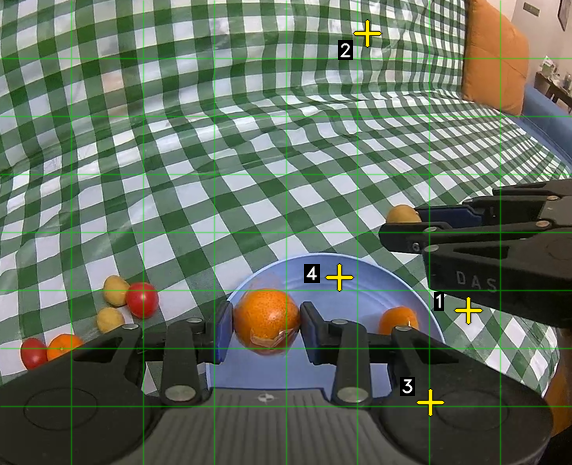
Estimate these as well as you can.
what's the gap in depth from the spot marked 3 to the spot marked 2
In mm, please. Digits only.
470
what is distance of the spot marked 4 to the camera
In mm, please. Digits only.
269
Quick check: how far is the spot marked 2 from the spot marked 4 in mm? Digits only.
561
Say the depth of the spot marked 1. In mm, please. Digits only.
269
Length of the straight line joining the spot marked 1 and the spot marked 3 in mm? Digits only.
278
